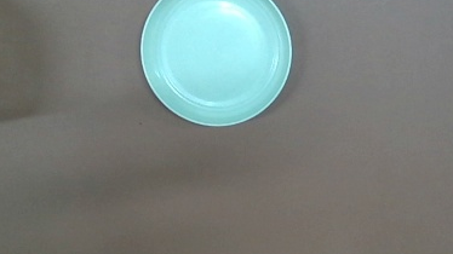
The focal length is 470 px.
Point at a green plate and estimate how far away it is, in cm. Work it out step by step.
Location: (217, 39)
Opposite edges: (141, 50), (291, 50)
Span in the image = 291 − 141 = 150 px
Physical span ≈ 19.8 cm
Distance from the camera = focal length × physical span / span in the image = 470 × 19.8 / 150 = 62.0 cm
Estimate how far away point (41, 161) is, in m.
0.674
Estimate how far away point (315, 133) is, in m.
0.667
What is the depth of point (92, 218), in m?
0.697
